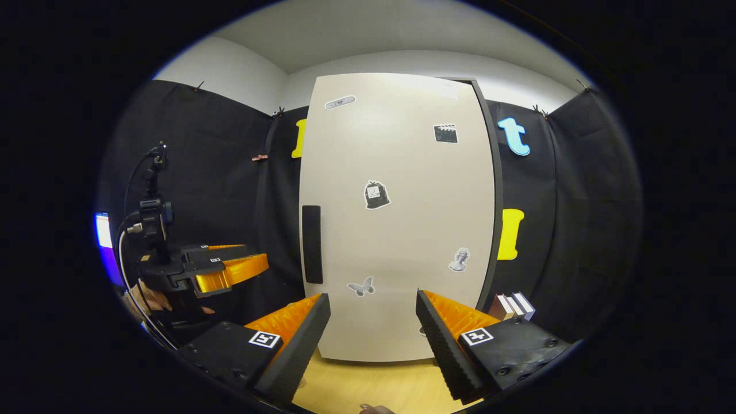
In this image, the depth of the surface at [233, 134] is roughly 73.8 cm.
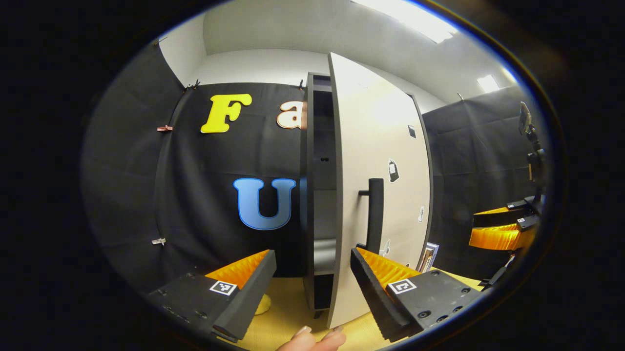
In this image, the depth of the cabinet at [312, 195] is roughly 33.2 cm.
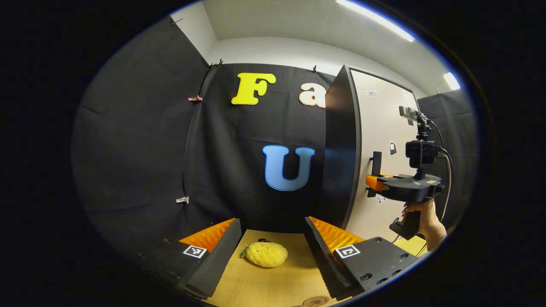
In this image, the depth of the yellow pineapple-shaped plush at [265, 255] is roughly 44.5 cm.
